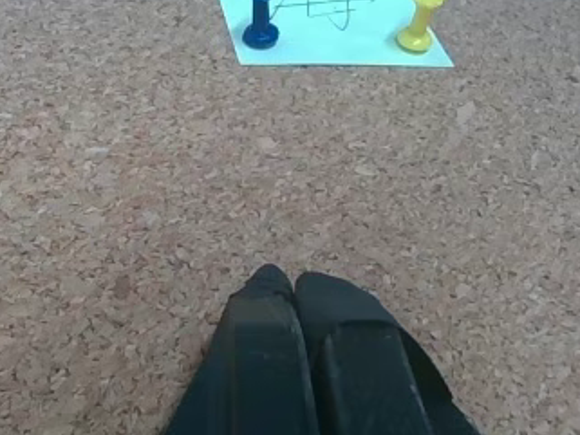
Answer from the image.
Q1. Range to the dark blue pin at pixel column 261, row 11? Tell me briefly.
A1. Close to 15.3 centimetres.

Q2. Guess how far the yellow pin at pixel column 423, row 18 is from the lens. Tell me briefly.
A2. About 16.3 centimetres from the camera.

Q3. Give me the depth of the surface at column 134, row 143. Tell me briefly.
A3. Close to 13.0 centimetres.

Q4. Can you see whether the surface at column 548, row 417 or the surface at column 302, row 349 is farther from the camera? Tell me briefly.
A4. The surface at column 548, row 417.

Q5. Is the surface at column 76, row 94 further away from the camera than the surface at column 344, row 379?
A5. yep

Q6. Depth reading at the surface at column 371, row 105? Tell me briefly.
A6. Close to 15.2 centimetres.

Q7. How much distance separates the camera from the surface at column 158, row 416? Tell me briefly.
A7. Close to 9.5 centimetres.

